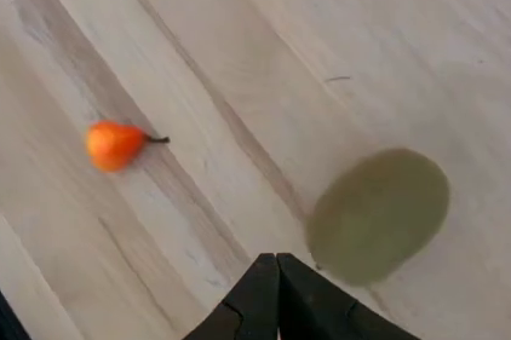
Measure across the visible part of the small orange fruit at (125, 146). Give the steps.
Actual span ≈ 2.8 cm
Edge pixels: (120, 169), (130, 125)
Span in the image = √((130 − 120)² + (169 − 125)²) = 45 px
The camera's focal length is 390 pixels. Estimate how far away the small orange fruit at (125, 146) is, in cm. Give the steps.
Distance = focal length × actual span ÷ span in the image = 390 × 2.8 ÷ 45 = 24.3 cm
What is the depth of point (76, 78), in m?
0.267
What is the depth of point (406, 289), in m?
0.212
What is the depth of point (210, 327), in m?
0.065
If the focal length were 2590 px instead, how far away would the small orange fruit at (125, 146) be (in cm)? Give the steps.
Distance = focal length × actual span ÷ span in the image = 2590 × 2.8 ÷ 45 = 161.2 cm
